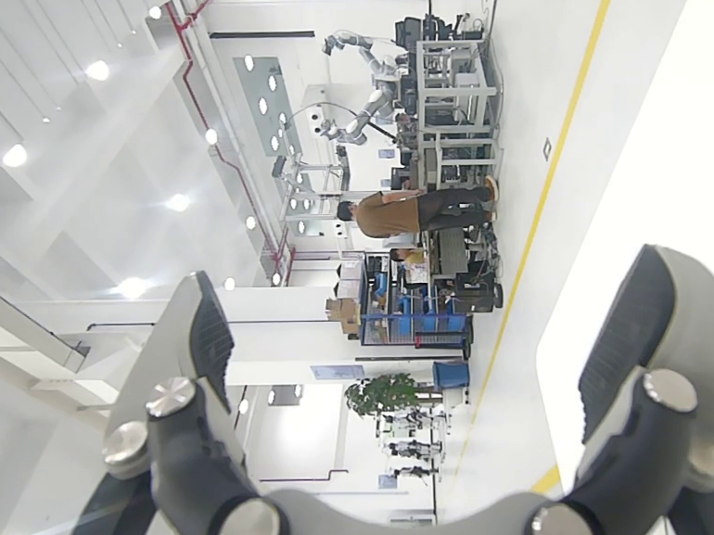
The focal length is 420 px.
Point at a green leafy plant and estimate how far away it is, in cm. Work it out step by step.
Position in the image: (385, 393)
Edge pixels: (347, 402), (417, 387)
Size in pixels = sqrt((417 - 347)**2 + (402 - 387)**2) = 72 px
Actual size ~ 108.7 cm
Depth = focal length * actual size / size in pixels = 420 * 108.7 / 72 = 634.1 cm
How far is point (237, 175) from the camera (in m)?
6.907
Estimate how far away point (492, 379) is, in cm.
436.6
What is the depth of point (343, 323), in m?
5.708
